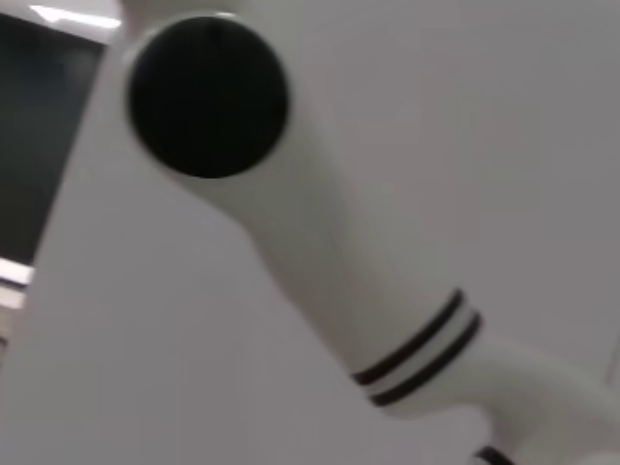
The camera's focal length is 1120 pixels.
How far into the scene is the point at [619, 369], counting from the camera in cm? Looks like 63.7 centimeters.
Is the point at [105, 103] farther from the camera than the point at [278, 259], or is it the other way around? Looks like the point at [105, 103].
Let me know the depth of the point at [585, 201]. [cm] Roughly 63.4 centimeters.
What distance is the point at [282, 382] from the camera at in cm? Close to 64.0 centimeters.
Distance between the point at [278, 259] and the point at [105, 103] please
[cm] ~27.8 centimeters
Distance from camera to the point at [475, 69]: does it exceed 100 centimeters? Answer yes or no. No.
